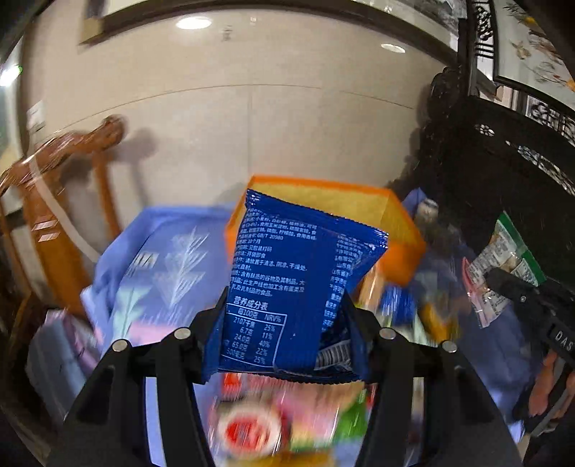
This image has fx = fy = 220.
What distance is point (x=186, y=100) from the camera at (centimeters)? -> 39.0
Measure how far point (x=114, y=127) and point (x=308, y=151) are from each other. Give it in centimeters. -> 45.0
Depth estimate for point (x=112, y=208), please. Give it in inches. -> 13.7
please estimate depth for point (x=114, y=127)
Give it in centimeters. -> 27.3
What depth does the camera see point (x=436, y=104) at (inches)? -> 15.7
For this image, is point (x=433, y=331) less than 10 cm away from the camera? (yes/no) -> No
